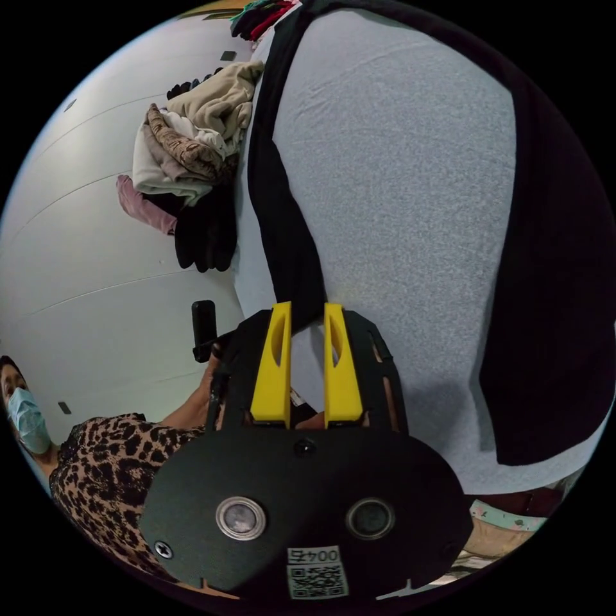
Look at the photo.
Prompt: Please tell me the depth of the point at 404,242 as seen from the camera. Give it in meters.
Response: approximately 0.140 meters

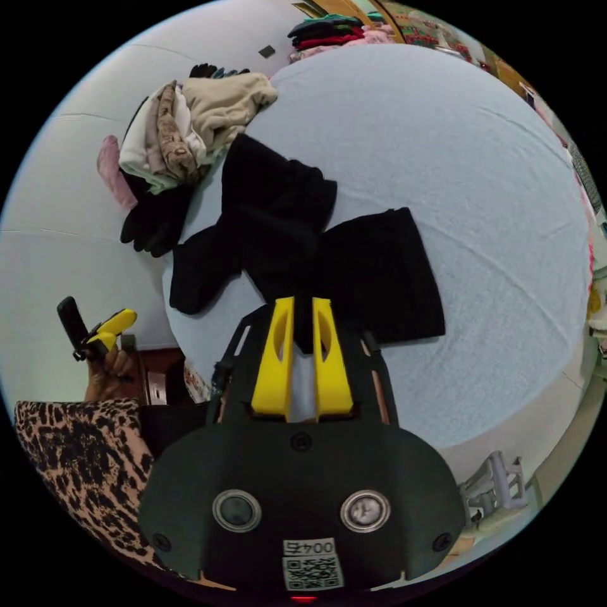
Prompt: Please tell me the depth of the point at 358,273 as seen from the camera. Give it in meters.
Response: approximately 0.259 meters

